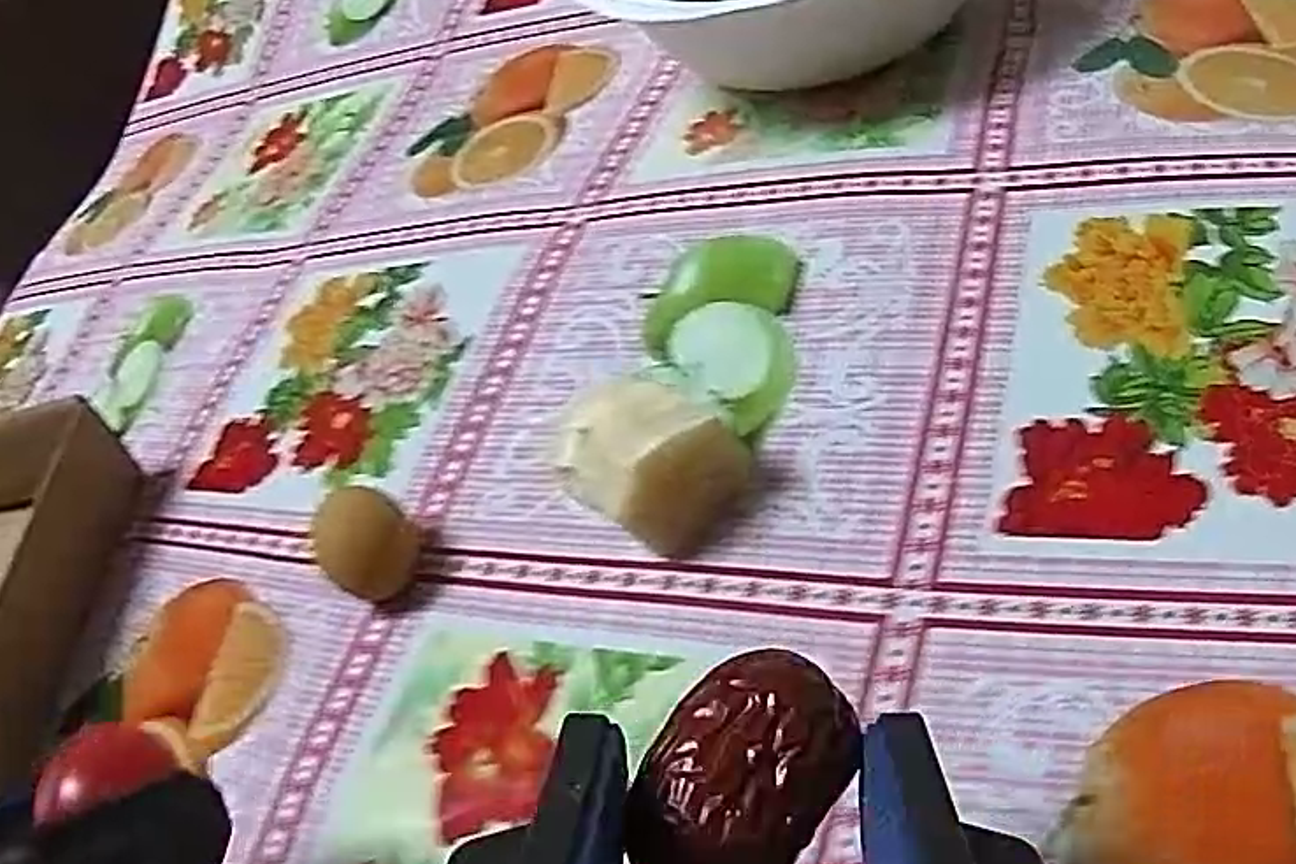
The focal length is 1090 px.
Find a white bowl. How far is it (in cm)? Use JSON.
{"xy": [817, 34], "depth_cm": 28.3}
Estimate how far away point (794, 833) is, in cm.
11.4
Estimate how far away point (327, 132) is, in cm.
43.1
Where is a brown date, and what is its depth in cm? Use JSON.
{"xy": [750, 763], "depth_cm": 11.4}
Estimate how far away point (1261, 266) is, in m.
0.22
